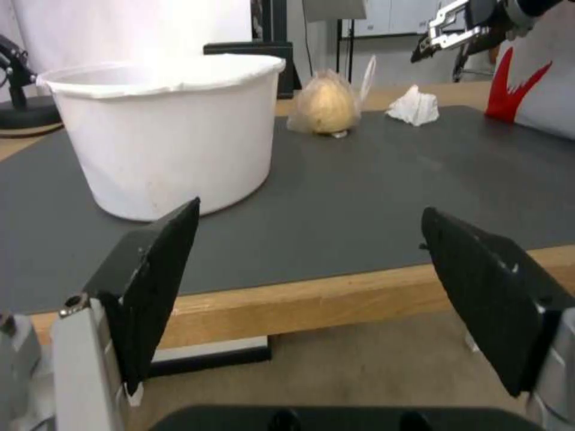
The spot at (209,227) — depth (m)? Number only. -> 0.253
In this picture, how far from the camera is the spot at (66,52) (m)? Number only. -> 0.740
Check whether the distance from the camera to the spot at (461,377) exceeds 0.5 m. -> Yes.
Who is nearer to the camera, the spot at (318,82) or the spot at (415,21)? -> spot at (318,82)
